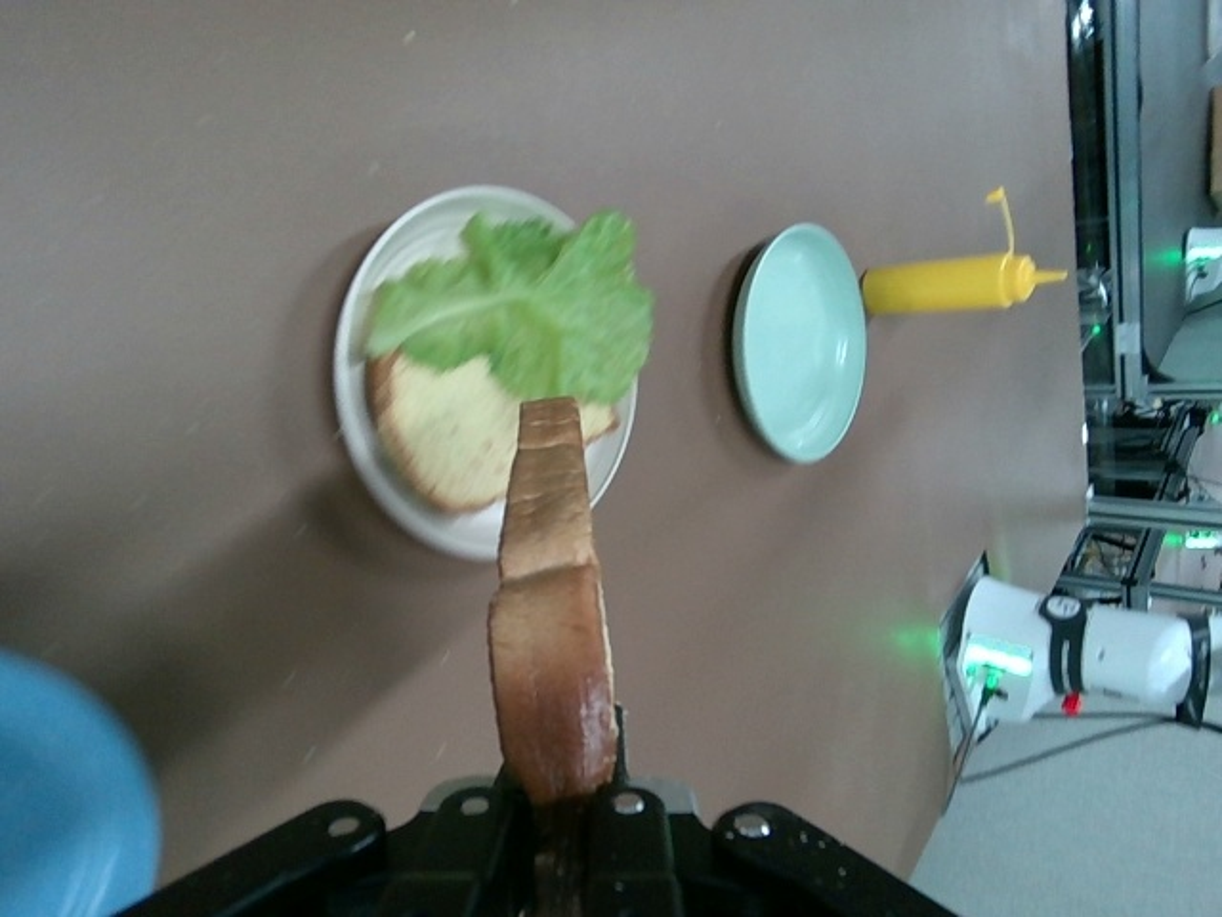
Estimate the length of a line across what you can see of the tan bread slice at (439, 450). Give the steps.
Physical size ≈ 7.3 cm
Opposite edges: (437, 508), (443, 372)
Size in pixels = √((443 - 437)² + (508 - 372)²) = 136 px
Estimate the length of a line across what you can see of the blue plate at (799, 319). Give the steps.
Physical size ≈ 20.5 cm
Opposite edges: (800, 224), (800, 461)
Size in pixels = 461 - 224 = 237 px
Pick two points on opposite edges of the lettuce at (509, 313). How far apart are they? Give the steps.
Physical size ≈ 9.5 cm
Opposite edges: (509, 222), (509, 390)
Size in pixels = 390 - 222 = 168 px
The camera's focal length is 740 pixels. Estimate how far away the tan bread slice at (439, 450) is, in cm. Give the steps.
Distance from the camera = focal length · physical size / size in pixels = 740 · 7.3 / 136 = 39.7 cm
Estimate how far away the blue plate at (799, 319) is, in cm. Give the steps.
Distance from the camera = focal length · physical size / size in pixels = 740 · 20.5 / 237 = 64.0 cm
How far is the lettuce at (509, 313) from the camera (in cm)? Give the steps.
Distance from the camera = focal length · physical size / size in pixels = 740 · 9.5 / 168 = 41.8 cm
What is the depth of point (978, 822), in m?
1.042
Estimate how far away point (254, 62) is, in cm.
33.4
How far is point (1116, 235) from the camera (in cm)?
194.0
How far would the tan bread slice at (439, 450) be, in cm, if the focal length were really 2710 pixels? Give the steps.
Distance from the camera = focal length · physical size / size in pixels = 2710 · 7.3 / 136 = 145.5 cm
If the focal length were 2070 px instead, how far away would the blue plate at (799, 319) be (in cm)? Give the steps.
Distance from the camera = focal length · physical size / size in pixels = 2070 · 20.5 / 237 = 179.1 cm
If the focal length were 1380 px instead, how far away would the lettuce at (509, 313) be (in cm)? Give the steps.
Distance from the camera = focal length · physical size / size in pixels = 1380 · 9.5 / 168 = 78.0 cm
